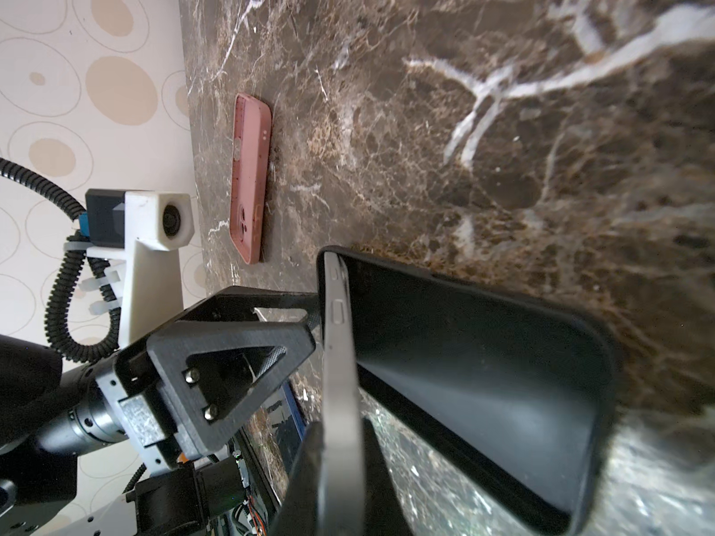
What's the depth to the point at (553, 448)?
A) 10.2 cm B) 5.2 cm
A

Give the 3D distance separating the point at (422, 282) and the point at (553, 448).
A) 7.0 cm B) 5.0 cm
A

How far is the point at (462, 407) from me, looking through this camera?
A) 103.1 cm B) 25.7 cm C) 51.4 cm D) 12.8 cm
D

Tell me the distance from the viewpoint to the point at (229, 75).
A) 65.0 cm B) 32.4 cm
B

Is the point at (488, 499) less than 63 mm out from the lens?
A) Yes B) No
B

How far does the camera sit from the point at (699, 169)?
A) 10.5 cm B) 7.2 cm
B

